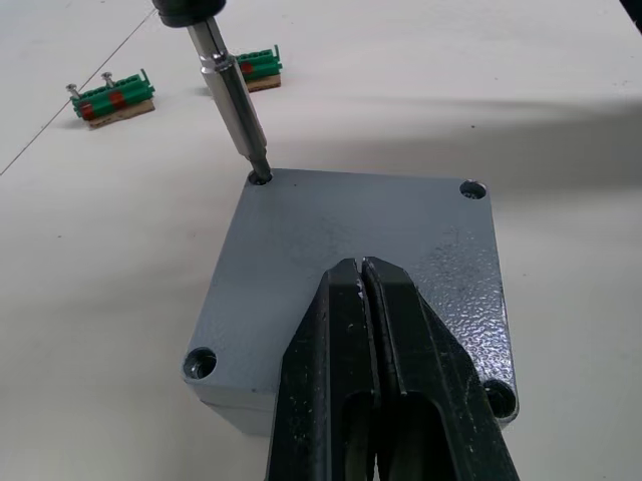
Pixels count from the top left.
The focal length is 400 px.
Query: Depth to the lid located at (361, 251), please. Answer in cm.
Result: 10.8 centimetres
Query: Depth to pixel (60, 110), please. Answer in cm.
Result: 26.9 centimetres
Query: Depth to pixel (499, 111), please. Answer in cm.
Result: 23.9 centimetres
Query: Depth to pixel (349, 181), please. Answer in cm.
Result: 12.5 centimetres
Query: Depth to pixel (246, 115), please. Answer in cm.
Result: 11.3 centimetres
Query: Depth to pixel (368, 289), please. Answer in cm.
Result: 9.4 centimetres
